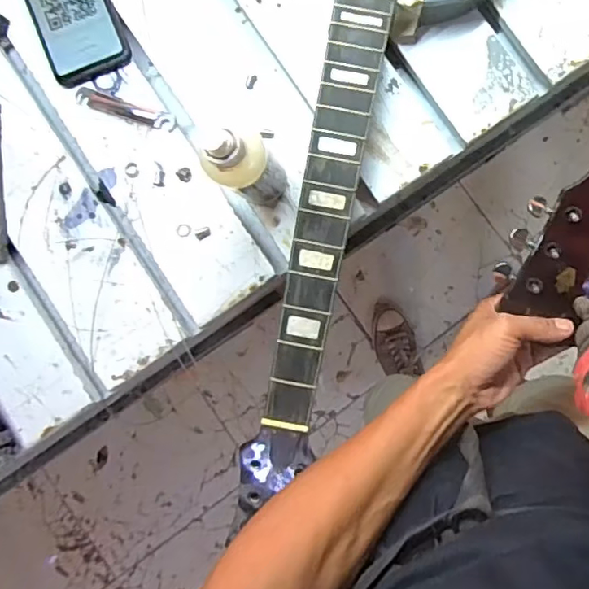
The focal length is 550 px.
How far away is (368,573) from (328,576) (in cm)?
3.3

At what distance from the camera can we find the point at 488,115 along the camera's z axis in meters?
0.49

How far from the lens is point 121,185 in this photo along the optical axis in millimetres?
541

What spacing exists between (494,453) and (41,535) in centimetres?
126.8

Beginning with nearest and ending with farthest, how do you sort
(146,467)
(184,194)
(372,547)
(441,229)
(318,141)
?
(372,547), (318,141), (184,194), (441,229), (146,467)

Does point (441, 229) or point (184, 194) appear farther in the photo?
point (441, 229)

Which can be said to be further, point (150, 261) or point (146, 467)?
point (146, 467)

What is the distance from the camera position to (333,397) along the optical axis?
131.2 cm

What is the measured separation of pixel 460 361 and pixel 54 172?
41.8 cm

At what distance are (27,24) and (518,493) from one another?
602mm

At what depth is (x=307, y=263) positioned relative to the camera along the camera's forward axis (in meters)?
0.49

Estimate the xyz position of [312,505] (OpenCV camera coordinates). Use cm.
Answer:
(1.5, 14.1, 40.0)

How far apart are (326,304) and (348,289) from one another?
2.661 ft

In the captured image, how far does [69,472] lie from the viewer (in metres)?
1.40

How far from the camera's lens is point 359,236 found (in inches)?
26.13

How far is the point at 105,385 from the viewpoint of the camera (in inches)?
21.75

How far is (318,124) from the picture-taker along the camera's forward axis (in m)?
0.47

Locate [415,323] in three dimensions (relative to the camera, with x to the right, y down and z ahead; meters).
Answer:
(0.289, 0.065, 1.287)

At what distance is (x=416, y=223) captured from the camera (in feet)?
4.16

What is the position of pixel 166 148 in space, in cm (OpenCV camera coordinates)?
(-12.2, -14.3, 53.4)

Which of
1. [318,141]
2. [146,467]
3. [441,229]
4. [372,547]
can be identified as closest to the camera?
[372,547]

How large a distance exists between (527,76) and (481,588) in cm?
42.5
